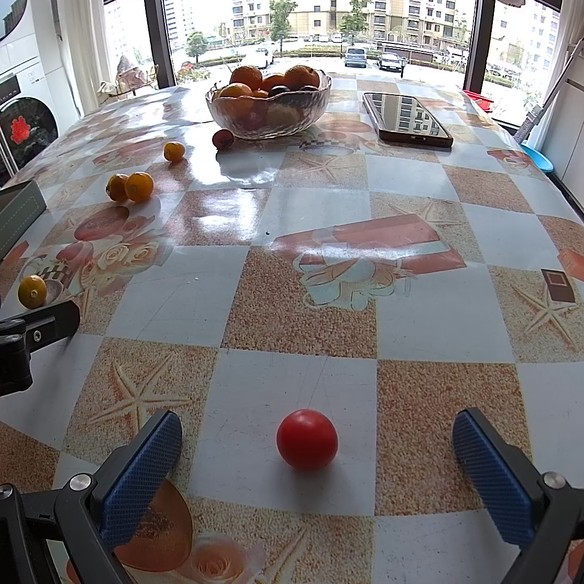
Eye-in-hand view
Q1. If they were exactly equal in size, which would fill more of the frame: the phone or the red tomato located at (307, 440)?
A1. The red tomato.

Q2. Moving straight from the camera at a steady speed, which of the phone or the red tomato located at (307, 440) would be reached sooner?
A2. The red tomato.

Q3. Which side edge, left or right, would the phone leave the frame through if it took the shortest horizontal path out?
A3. Right.

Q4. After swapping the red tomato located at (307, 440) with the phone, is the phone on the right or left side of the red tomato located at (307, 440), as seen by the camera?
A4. Left.

